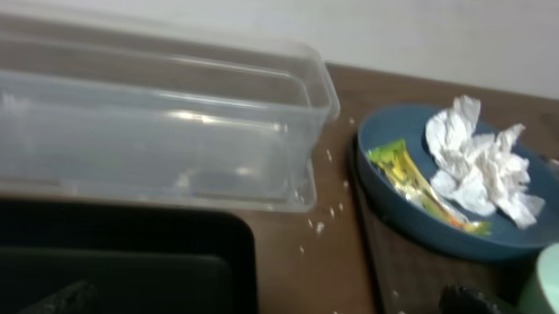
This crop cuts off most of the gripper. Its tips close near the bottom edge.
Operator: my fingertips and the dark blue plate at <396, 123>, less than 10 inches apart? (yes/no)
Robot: no
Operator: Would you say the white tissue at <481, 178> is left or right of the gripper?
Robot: right
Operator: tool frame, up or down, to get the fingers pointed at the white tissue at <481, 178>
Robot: down
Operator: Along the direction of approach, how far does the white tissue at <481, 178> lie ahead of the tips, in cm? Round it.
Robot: 25
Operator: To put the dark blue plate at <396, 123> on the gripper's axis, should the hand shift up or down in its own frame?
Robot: down
